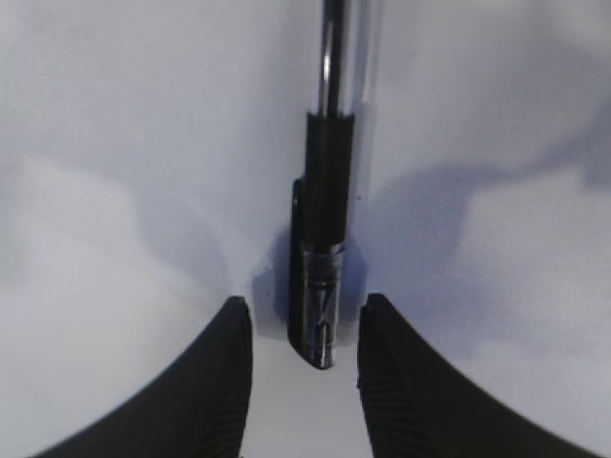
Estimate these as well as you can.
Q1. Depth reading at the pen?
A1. 10.6 cm

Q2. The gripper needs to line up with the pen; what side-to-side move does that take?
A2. Right 0.4 cm

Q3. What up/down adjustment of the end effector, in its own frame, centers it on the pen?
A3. Up 2.8 cm

